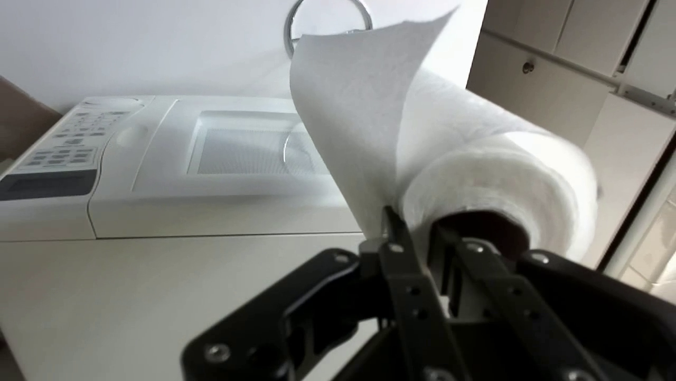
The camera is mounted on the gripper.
[request] Next, the distance between the spot at pixel (176, 25) and the loose sheet near (354, 96). Give it in centimeters. A rough figure will do.
[reply] 45 cm
[request] Which has the lower depth value, the loose sheet near (354, 96) or the spot at pixel (168, 60)?
[reply] the loose sheet near (354, 96)
[request] Say the depth of the spot at pixel (588, 73). Give it in centimeters. A rough figure will do.
[reply] 84 cm
[request] is the spot at pixel (176, 25) behind the spot at pixel (635, 103) depth-wise
True or false?
[reply] false
